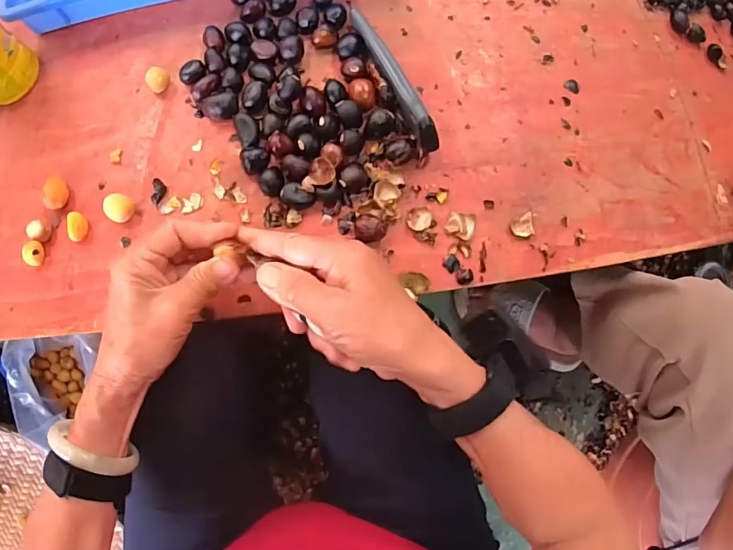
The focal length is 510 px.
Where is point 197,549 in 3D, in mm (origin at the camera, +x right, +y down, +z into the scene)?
(-129, 232, 359)

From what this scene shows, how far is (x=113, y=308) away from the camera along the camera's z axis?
282 mm

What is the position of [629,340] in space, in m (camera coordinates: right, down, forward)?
(0.254, 0.062, 0.431)

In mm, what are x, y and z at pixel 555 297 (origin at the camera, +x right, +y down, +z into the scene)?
(299, 35, 753)

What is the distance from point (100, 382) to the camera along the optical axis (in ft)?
0.903

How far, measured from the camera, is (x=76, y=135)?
0.382 metres

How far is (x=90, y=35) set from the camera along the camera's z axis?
1.318 ft

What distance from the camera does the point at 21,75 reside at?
1.181ft

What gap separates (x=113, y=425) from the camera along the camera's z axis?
11.13 inches

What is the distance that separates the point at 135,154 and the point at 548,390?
697 millimetres

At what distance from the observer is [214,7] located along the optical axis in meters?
0.406

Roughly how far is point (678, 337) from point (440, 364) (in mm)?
229

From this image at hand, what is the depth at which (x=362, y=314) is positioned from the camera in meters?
0.282

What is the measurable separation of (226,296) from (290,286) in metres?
0.095

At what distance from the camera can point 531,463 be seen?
295mm
